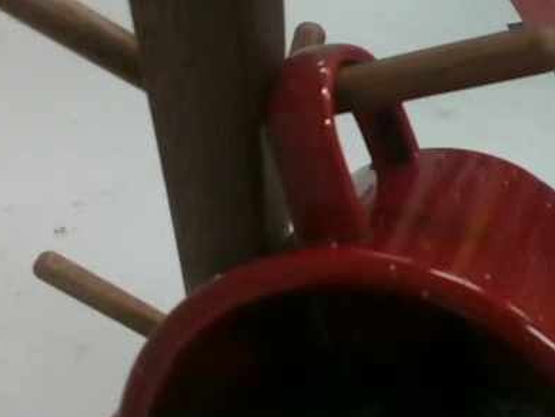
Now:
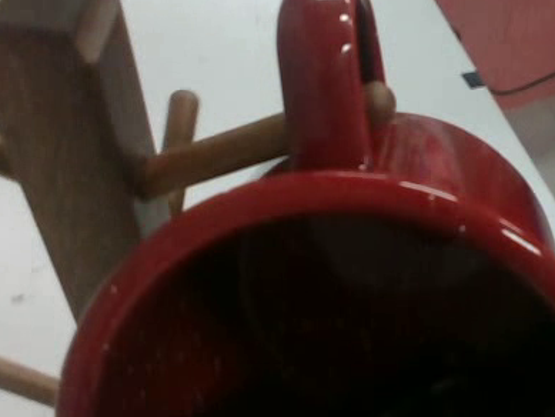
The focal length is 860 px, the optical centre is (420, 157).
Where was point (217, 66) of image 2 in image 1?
hidden
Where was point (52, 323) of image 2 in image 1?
[97, 261]
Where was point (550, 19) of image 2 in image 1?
out of view
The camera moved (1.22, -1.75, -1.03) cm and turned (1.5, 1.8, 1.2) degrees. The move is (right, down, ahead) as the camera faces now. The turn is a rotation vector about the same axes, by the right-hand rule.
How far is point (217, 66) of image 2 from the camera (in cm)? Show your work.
In image 1: hidden, so can't triangulate
Depth ≈ 62.1 cm
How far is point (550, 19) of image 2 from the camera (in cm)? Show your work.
In image 1: out of view, so can't triangulate
Depth ≈ 135.0 cm
